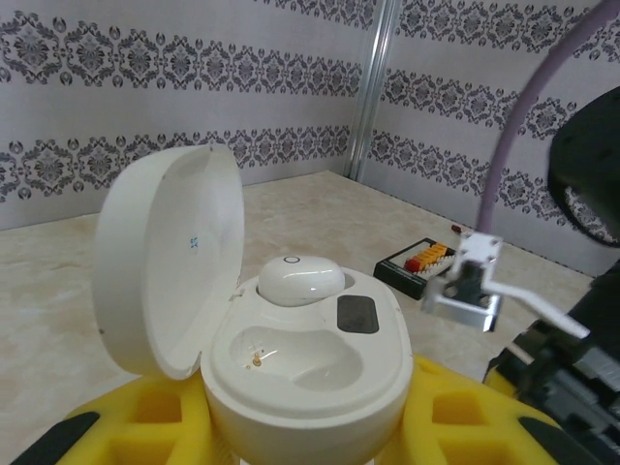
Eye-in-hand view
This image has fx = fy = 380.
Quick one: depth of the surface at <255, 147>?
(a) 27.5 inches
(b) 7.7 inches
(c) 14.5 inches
(a)
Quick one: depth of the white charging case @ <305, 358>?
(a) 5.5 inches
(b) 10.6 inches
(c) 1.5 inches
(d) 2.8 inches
(d)
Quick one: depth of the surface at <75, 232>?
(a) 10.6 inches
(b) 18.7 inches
(b)
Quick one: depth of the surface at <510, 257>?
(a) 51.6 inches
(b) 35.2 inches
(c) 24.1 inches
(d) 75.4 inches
(c)
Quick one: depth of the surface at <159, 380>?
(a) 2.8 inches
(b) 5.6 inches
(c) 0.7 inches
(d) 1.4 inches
(a)
